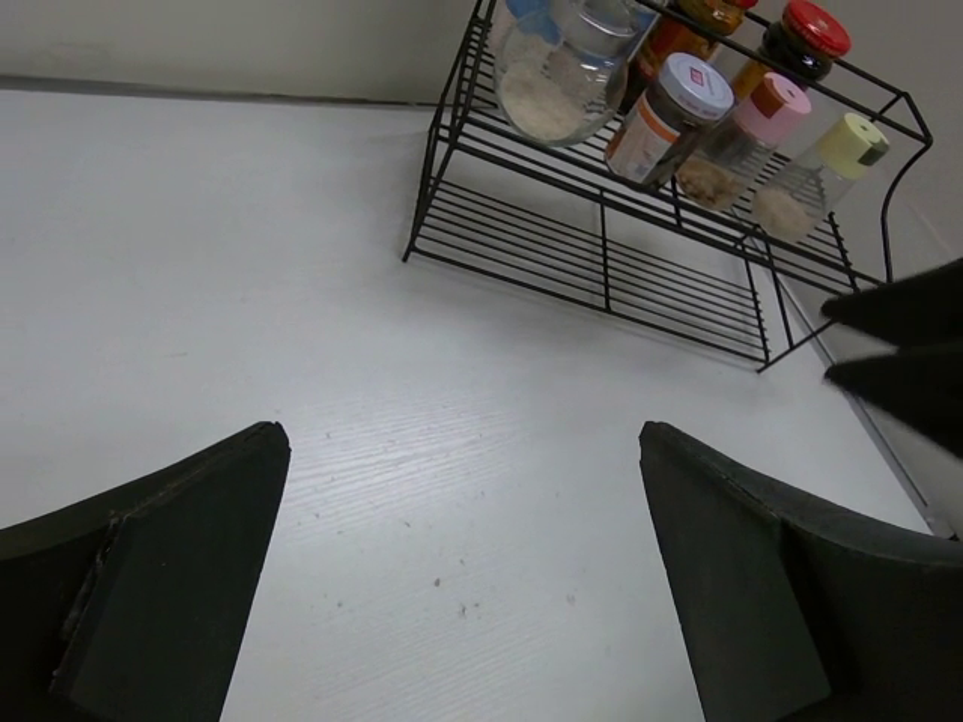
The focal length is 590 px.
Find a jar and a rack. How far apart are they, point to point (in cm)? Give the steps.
Jar: at (689, 97), depth ≈ 42.3 cm
Rack: at (470, 229), depth ≈ 60.4 cm
Offset in the image plane ≈ 17.3 cm
Depth offset = 60.4 − 42.3 = 18.1 cm
Distance = √(offset in the image plane² + depth offset²) = √(17.3² + 18.1²) = 25.0 cm
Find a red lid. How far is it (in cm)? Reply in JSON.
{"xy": [823, 23], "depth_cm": 49.0}
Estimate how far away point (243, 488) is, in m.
0.12
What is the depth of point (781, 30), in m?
0.49
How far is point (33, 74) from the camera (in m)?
0.50
